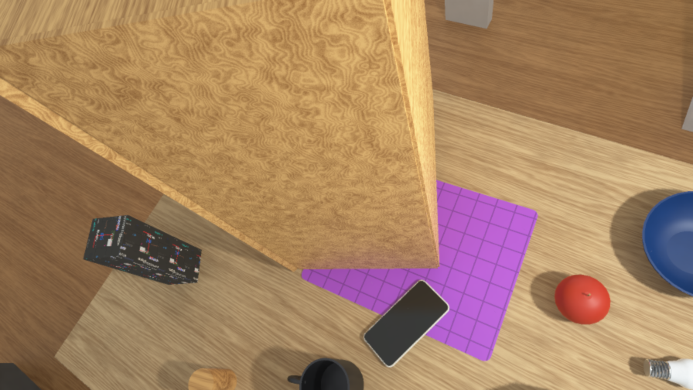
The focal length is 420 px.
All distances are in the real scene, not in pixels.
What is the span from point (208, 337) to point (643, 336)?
29.95 inches

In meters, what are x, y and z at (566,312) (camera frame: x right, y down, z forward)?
(0.342, 0.182, 0.649)

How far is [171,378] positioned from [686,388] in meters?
0.861

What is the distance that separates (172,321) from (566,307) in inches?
28.92

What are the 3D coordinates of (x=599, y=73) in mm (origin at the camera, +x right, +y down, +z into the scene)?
(1111, -536, 1839)

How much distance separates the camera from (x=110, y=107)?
31.8 centimetres

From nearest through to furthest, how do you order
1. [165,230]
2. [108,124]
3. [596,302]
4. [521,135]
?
1. [108,124]
2. [596,302]
3. [521,135]
4. [165,230]

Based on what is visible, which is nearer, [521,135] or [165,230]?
[521,135]

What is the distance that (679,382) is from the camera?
601 mm

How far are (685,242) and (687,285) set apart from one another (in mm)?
74

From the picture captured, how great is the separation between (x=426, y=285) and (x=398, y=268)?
61mm

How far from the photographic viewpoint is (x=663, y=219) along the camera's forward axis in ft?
2.278

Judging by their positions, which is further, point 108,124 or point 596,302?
point 596,302

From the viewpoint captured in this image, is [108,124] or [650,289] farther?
[650,289]

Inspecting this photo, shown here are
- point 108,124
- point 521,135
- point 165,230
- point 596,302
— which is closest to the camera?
point 108,124

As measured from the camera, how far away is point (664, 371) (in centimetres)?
60.6

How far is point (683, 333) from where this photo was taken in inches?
25.38

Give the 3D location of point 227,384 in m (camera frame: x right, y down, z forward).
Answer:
(-0.214, 0.338, 0.748)

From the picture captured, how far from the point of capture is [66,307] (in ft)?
6.712

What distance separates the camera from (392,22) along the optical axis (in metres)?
0.230

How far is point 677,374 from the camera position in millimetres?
599

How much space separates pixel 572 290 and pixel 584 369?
0.429ft

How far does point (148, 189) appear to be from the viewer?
2.203m
